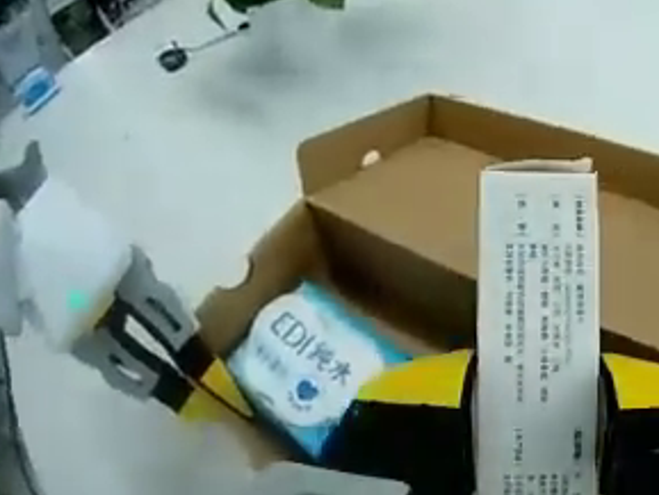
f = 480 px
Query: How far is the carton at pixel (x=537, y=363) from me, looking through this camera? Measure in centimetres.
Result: It's roughly 9.6 centimetres from the lens.
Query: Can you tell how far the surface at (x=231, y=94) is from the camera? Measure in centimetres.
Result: I'd estimate 75.2 centimetres.
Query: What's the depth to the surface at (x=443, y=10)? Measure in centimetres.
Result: The depth is 73.5 centimetres.
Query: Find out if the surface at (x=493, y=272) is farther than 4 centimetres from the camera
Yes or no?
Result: yes
